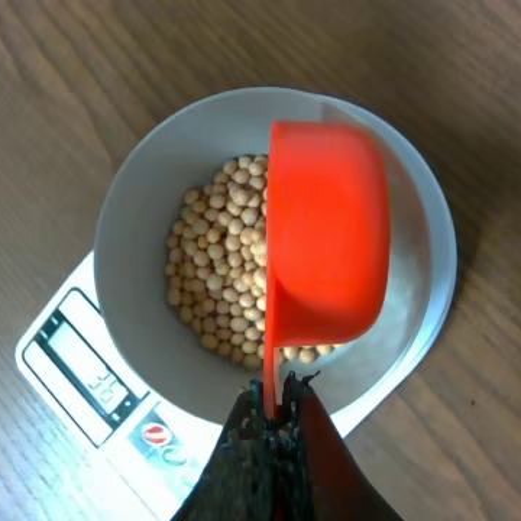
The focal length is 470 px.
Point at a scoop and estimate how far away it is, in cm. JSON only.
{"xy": [327, 180], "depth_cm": 10.7}
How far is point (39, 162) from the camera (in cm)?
27.4
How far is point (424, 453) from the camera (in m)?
0.225
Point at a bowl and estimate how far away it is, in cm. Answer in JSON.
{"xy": [217, 129], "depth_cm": 18.1}
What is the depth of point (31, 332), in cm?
25.0
